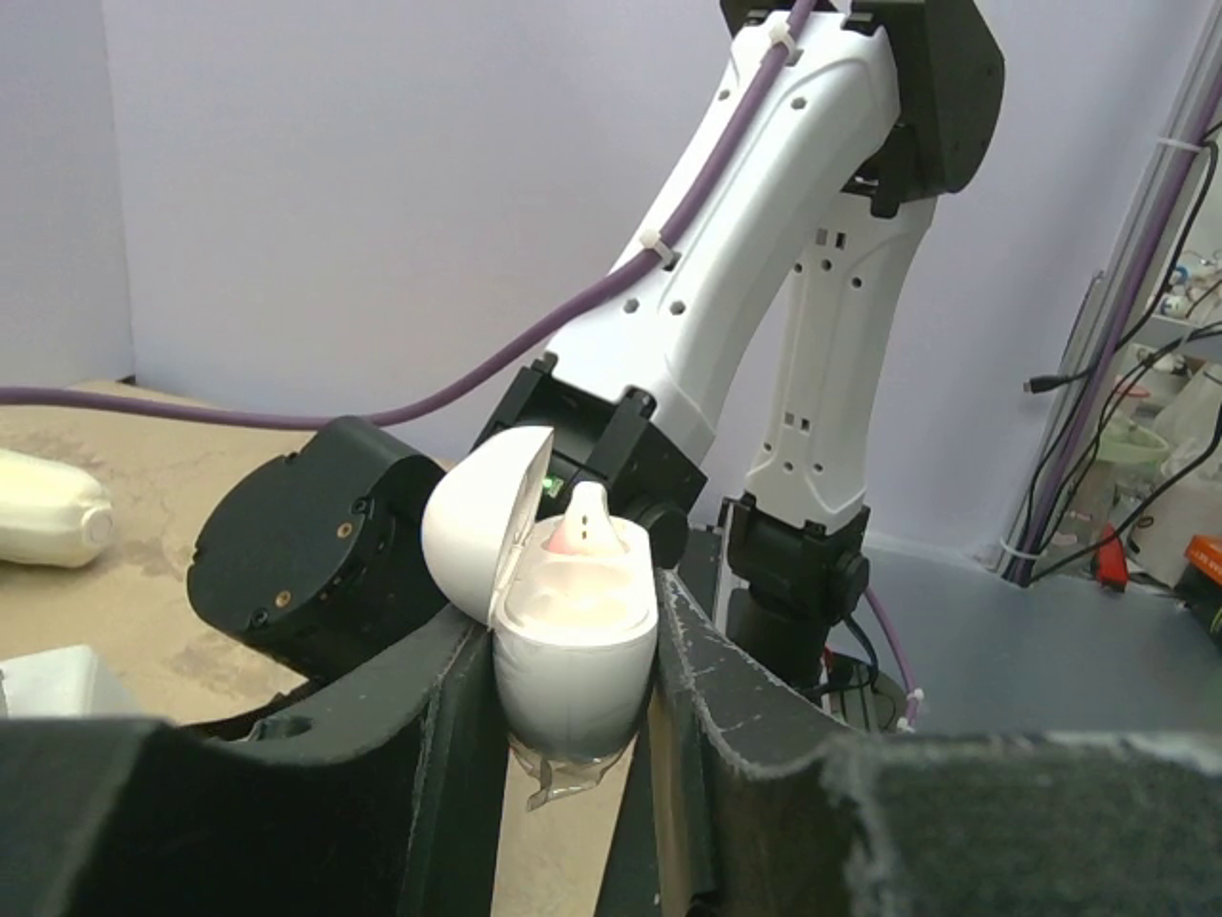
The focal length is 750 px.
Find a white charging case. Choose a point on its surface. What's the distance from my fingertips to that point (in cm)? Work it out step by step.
Where the fingertips would meet: at (581, 588), depth ≈ 14.8 cm
White charging case: at (569, 619), depth ≈ 10.4 cm
Ahead = object depth - fingertip depth = 10.4 - 14.8 = -4.4 cm
Right of the fingertips ≈ 0.1 cm
Down from the fingertips ≈ -0.3 cm
Distance = √(ahead² + right² + down²) = √((-4.4)² + 0.1² + (-0.3)²) = 4.4 cm
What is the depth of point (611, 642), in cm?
10.0
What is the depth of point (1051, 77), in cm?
62.0
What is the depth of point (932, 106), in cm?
30.7
